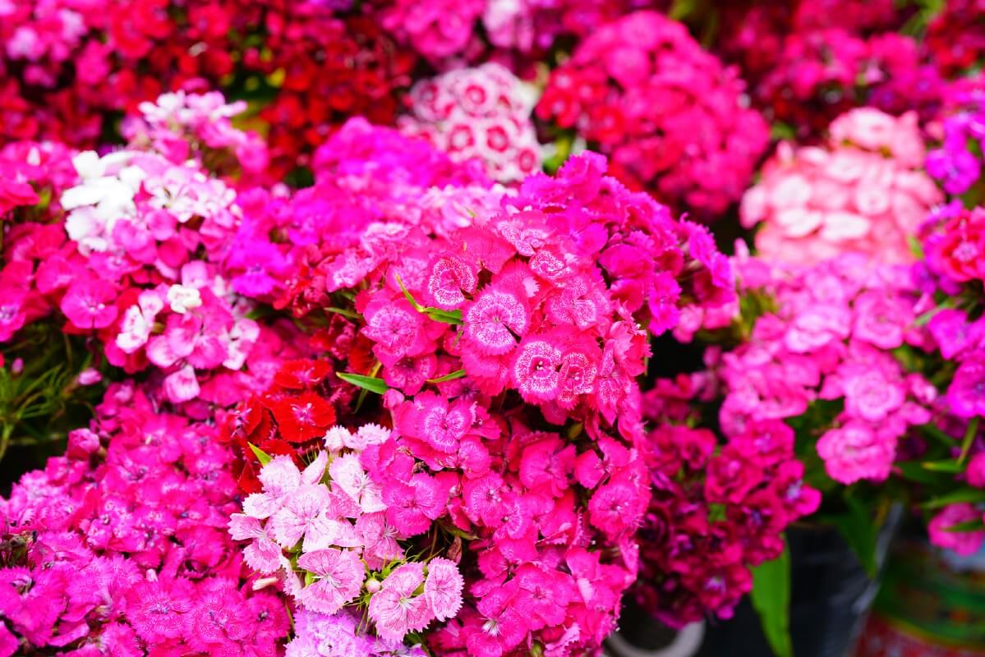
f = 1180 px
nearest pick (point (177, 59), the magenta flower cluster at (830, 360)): The magenta flower cluster at (830, 360)
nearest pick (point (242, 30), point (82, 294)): Point (82, 294)
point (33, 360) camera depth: 47 centimetres
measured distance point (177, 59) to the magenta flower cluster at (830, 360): 35 centimetres
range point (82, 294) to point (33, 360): 5 centimetres
